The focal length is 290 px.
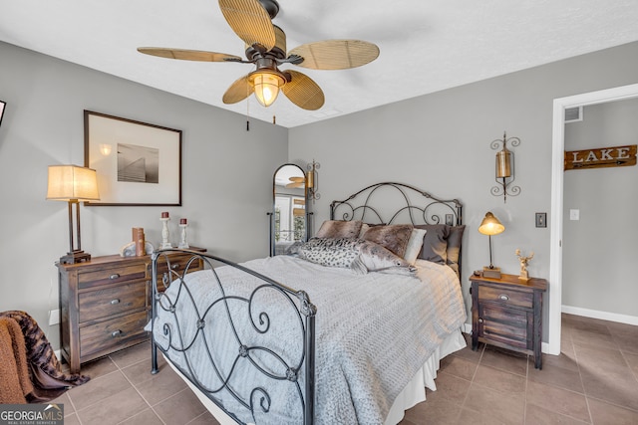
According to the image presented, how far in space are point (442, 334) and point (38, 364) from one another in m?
2.55

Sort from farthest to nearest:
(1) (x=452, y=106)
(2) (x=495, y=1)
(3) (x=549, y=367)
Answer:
1. (1) (x=452, y=106)
2. (3) (x=549, y=367)
3. (2) (x=495, y=1)

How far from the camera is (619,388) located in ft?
6.69

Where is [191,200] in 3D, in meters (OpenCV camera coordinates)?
(-1.47, -0.14, 3.37)

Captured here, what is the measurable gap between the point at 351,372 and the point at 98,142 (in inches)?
115

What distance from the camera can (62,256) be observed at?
248cm

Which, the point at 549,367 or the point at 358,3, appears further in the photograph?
the point at 549,367

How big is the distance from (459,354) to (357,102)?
9.12 ft

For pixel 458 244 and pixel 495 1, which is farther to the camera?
pixel 458 244

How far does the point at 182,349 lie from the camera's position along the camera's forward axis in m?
1.83

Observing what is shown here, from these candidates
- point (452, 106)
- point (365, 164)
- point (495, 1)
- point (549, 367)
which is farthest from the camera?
point (365, 164)

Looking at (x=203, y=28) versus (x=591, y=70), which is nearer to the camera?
(x=203, y=28)

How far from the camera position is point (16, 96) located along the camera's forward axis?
2.26 meters

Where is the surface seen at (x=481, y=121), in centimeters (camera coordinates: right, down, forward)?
(160, -89, 286)

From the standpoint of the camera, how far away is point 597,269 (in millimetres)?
3320

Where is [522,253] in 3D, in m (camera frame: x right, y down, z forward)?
(1.86, 0.37, 2.66)

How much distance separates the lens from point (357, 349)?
1.27 meters

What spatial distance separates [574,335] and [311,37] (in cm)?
367

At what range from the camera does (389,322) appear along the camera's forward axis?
5.19ft

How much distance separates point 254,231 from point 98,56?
2437 millimetres

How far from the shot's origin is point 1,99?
2.20m

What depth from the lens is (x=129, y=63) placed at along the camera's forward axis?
2.50 m

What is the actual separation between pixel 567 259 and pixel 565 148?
1327mm
